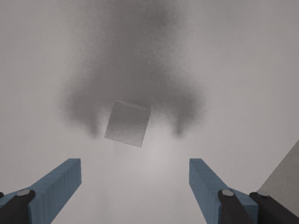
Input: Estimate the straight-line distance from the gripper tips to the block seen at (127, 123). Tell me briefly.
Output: The block seen at (127, 123) is located 42 millimetres from the end effector's fingertips.
